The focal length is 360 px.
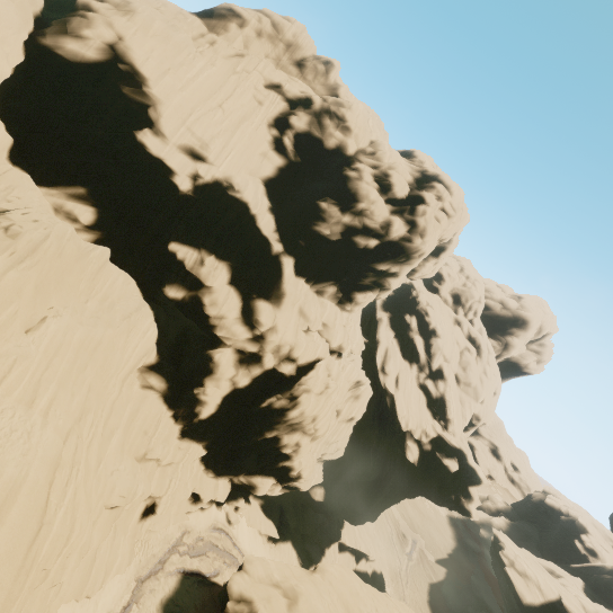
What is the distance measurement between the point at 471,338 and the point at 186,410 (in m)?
46.1

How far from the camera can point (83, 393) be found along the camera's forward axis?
18.9 m

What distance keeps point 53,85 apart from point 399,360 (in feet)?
149

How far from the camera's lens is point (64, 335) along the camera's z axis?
17.9m

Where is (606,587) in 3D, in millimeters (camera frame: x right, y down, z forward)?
(46411, 43264, 59659)

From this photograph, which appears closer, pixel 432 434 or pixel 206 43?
pixel 206 43

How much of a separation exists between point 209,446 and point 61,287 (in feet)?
56.8

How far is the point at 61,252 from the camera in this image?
1807 centimetres

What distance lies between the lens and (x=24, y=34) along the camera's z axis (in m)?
22.0

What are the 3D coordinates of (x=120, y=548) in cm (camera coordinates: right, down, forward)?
(-1146, 1477, 2260)

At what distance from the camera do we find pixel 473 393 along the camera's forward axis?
51.9 m

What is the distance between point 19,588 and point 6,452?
4222 mm

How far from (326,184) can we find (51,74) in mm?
21986

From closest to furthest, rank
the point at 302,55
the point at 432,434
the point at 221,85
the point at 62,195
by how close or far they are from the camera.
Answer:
1. the point at 62,195
2. the point at 221,85
3. the point at 302,55
4. the point at 432,434

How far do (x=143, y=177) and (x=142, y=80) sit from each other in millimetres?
6712

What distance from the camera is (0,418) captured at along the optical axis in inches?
515

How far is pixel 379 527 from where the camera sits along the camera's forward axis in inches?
2516

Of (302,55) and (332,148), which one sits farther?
(302,55)

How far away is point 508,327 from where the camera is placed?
2833 inches

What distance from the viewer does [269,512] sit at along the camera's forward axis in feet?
135

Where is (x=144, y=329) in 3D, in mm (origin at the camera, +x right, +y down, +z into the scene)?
(-11184, 1536, 24714)

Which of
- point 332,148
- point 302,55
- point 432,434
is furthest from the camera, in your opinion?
point 432,434

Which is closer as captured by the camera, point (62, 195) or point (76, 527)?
point (76, 527)
